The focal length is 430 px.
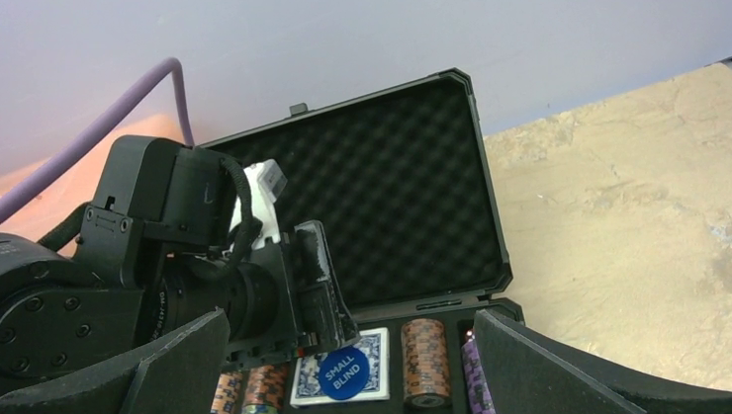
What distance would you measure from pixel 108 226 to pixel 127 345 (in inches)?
2.40

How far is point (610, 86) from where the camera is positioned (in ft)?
1.971

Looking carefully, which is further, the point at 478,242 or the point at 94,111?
the point at 94,111

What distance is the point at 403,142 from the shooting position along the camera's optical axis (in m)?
0.427

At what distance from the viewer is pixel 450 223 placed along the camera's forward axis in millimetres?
422

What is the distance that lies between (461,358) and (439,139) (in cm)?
20.1

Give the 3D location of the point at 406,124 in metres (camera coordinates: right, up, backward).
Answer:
(0.039, 0.081, -0.423)

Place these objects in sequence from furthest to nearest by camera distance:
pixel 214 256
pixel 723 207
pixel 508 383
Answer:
pixel 723 207 → pixel 214 256 → pixel 508 383

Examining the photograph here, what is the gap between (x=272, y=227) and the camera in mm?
330

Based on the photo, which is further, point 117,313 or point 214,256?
point 214,256

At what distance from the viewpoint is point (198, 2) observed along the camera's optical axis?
1.627 feet

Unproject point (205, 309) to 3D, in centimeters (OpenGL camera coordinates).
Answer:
(-9.2, -5.9, -24.2)

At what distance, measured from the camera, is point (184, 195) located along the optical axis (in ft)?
0.729

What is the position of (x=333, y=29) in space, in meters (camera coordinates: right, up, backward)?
(-0.040, 0.219, -0.529)

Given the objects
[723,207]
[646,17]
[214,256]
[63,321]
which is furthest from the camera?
[646,17]

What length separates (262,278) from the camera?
303 millimetres

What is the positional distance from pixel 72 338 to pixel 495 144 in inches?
21.82

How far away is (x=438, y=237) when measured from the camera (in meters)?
0.426

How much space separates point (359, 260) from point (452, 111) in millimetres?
175

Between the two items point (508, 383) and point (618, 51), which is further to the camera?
point (618, 51)

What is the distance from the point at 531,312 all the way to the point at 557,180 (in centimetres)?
18.7

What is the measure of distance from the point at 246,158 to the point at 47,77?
30.4 centimetres

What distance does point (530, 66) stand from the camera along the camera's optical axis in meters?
0.577
